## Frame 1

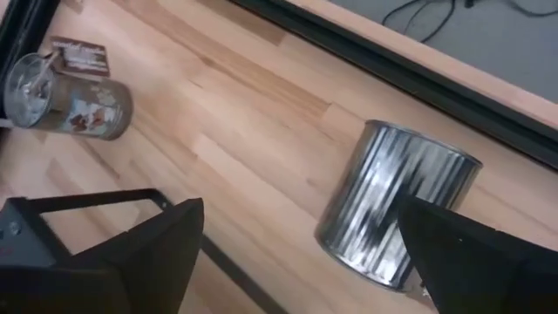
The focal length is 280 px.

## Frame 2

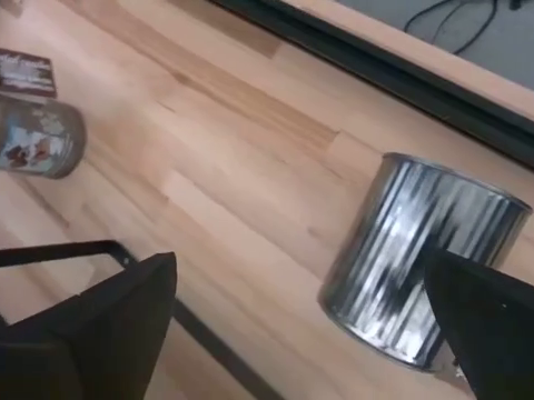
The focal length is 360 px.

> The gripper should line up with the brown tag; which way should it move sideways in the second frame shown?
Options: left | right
left
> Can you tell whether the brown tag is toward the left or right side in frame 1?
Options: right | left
left
